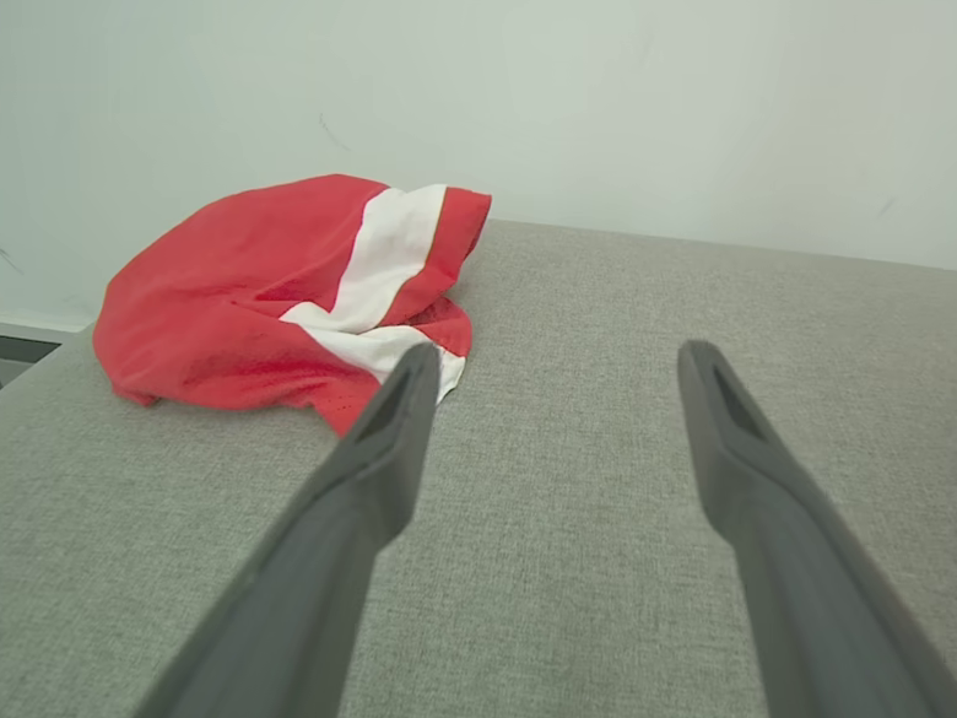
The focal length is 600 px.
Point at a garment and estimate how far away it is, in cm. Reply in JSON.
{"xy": [270, 308], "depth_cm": 26.2}
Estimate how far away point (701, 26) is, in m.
0.535
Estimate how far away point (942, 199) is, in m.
0.588
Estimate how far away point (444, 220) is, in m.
0.309
